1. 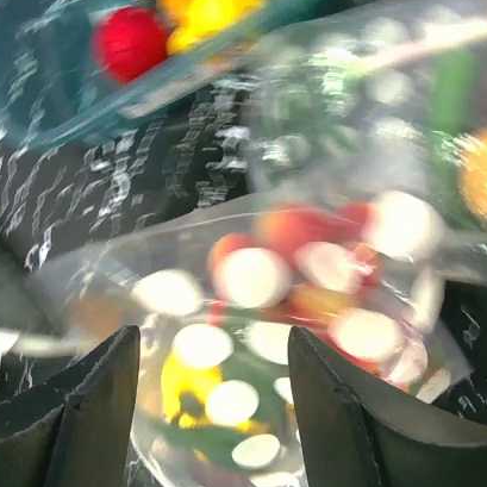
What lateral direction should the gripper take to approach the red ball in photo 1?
left
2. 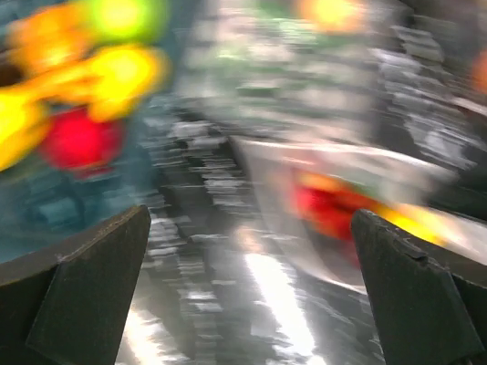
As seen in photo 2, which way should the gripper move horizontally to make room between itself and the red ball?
right
